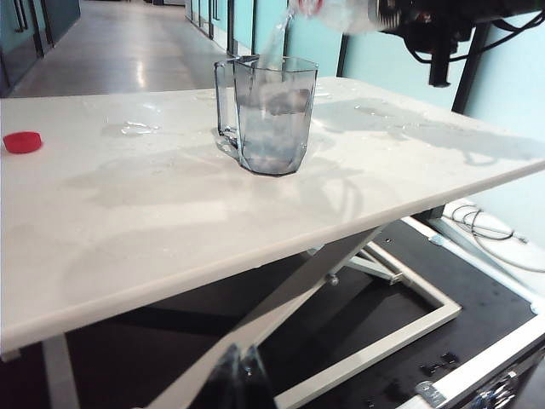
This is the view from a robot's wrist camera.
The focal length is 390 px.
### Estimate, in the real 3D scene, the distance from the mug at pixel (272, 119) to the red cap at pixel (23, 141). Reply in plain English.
251 millimetres or so.

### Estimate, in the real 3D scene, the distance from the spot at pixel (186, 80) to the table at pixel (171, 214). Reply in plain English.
3757 millimetres or so.

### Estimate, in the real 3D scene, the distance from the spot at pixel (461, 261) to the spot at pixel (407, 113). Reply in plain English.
326 millimetres or so.

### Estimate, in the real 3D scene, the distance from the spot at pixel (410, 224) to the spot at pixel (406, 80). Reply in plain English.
1384 millimetres or so.

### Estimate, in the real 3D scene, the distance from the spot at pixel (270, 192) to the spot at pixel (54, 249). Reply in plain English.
178 millimetres or so.

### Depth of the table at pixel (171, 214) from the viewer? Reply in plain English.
Close to 314 millimetres.

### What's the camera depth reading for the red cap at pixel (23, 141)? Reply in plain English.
That's 387 millimetres.

